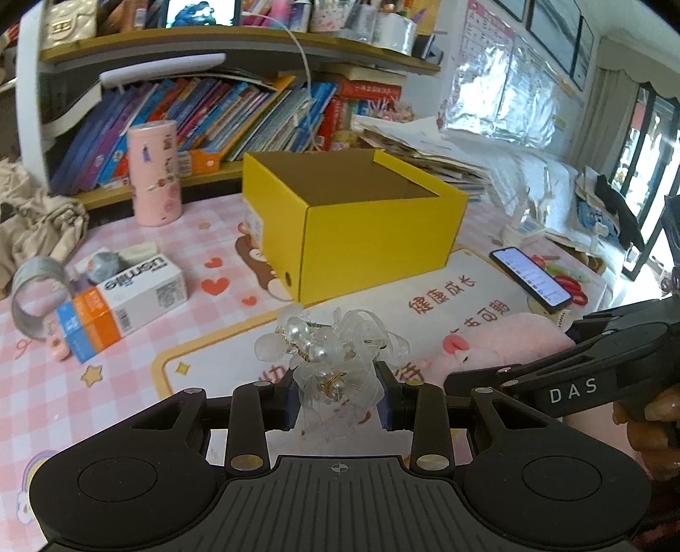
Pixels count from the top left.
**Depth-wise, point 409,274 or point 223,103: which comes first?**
Point 409,274.

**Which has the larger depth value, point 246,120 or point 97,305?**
Point 246,120 is more distant.

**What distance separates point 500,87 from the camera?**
About 1.301 metres.

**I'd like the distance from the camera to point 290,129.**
Maybe 0.656 metres.

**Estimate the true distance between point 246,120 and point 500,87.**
Best guess: 1.492 metres.

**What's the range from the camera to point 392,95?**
0.762 metres or so.

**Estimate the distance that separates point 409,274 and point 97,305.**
Approximately 0.376 metres.

